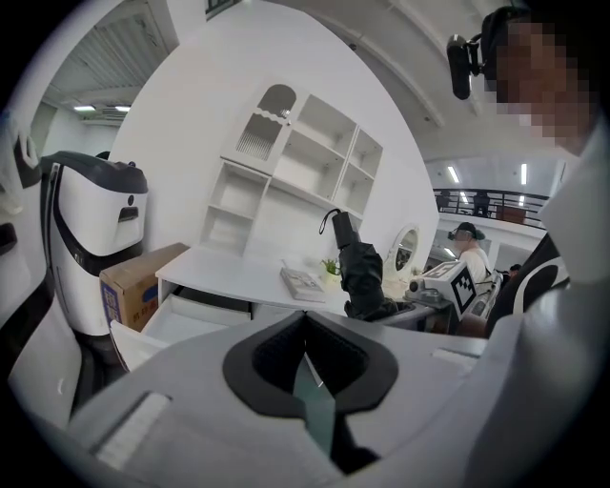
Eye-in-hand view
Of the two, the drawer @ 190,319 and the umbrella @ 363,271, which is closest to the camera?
The umbrella sits closer.
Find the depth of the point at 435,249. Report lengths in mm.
Maybe 2752 mm.
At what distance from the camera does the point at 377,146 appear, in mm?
The point at 377,146 sits about 999 mm away.
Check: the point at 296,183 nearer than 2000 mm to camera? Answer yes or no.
Yes
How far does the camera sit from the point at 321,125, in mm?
Roughly 999 mm from the viewpoint.
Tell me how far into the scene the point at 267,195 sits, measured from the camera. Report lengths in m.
1.014 m.
